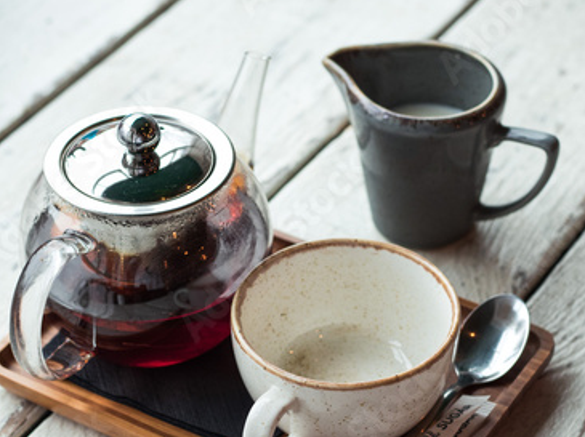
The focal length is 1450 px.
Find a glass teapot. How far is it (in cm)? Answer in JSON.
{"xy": [141, 236], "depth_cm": 66.5}
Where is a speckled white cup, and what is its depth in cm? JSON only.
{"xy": [313, 319], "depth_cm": 72.1}
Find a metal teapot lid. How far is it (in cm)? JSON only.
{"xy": [138, 162], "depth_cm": 66.3}
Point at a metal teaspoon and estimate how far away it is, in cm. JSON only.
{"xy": [470, 365], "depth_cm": 71.4}
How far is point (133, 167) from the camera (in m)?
0.66
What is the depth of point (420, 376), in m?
0.63
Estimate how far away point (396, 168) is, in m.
0.77
